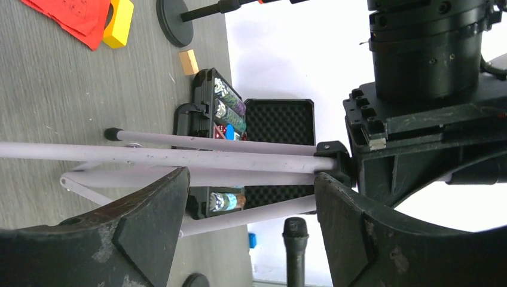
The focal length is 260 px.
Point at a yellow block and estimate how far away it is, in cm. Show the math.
Location: (115, 38)
Edge pixels: (110, 22), (129, 26)
Span in pixels = √((129 − 110)² + (26 − 22)²) = 19 px
Real span ≈ 2.7 cm
Depth = focal length × real span ÷ span in pixels = 260 × 2.7 ÷ 19 = 36.9 cm
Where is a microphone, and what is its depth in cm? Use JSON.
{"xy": [295, 234], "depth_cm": 45.7}
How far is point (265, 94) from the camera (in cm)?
83.1
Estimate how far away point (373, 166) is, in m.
0.176
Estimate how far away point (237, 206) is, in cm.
64.8
